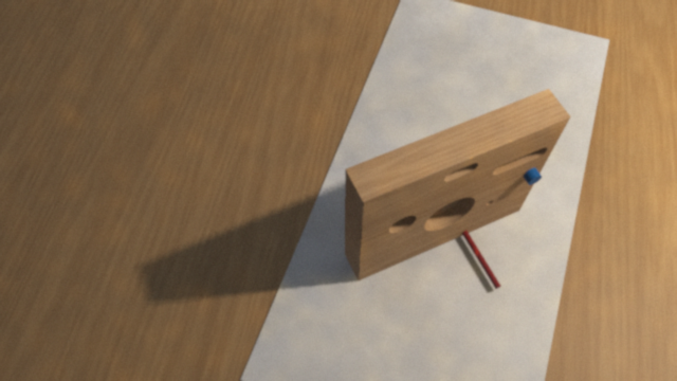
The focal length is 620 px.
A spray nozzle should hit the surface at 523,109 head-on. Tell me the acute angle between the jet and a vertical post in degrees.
0

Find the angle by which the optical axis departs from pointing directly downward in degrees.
29

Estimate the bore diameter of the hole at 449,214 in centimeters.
5

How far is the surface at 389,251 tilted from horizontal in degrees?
90

